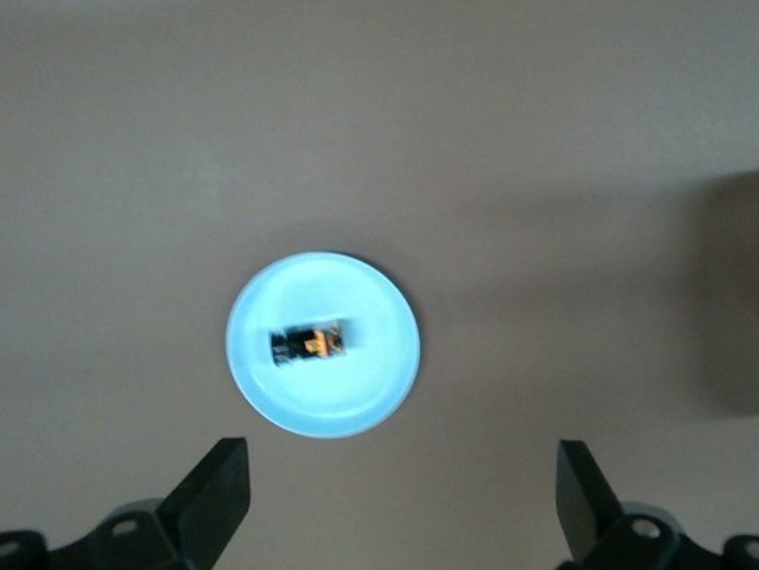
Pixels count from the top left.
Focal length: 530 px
breadth of the light blue plate - 19cm.
depth to the light blue plate - 53cm.
